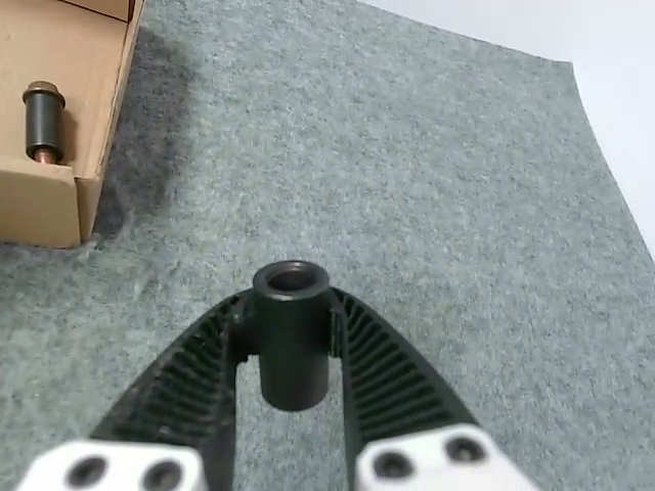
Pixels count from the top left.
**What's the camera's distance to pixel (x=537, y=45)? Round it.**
About 54 cm

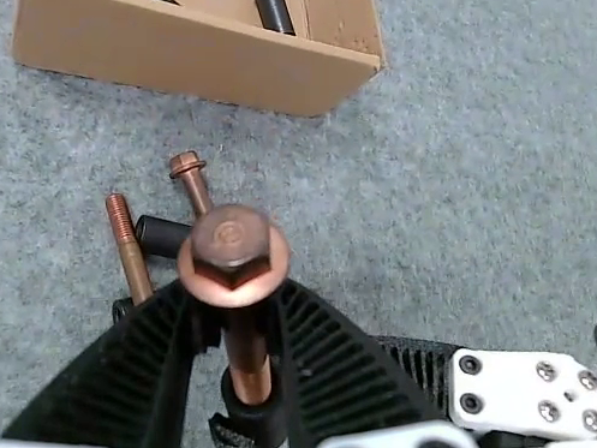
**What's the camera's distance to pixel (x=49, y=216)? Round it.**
About 25 cm

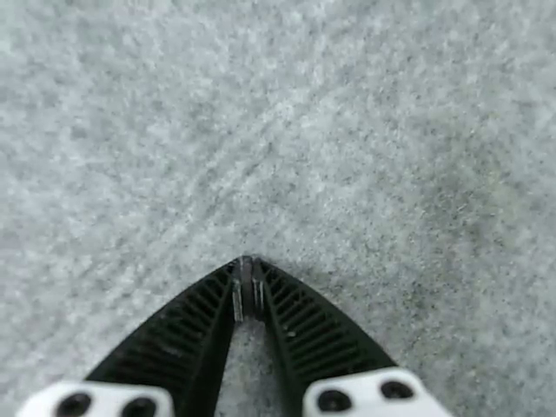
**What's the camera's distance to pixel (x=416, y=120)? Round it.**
About 12 cm

